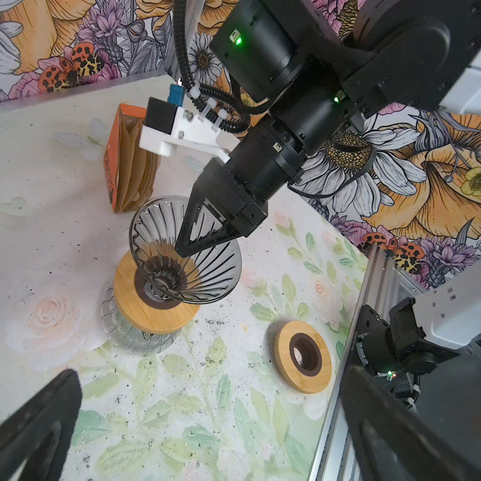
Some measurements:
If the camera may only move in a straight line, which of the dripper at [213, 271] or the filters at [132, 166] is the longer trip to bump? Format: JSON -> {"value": "the filters"}
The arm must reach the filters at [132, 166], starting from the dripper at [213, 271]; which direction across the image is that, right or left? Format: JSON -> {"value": "left"}
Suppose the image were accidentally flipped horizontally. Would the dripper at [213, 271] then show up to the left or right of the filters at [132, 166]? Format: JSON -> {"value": "left"}
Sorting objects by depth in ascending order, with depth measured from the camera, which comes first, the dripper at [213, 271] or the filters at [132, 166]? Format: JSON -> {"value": "the dripper"}
